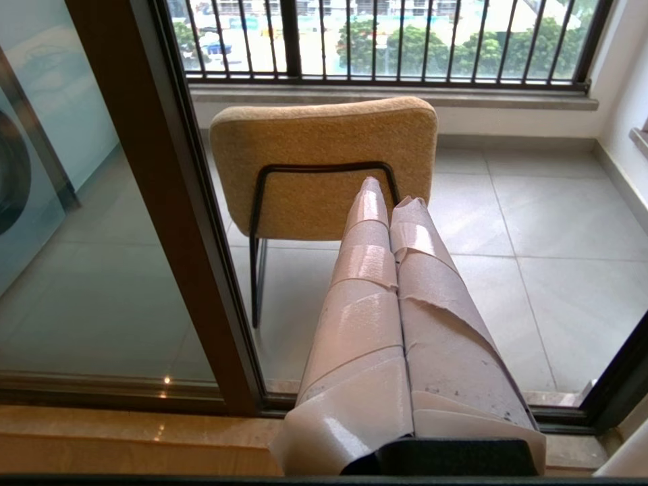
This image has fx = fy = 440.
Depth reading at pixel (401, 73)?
2.31 metres
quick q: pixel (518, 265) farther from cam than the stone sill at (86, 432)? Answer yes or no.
yes
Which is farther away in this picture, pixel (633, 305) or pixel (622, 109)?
pixel (622, 109)
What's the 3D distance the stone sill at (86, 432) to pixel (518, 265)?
1.62 metres
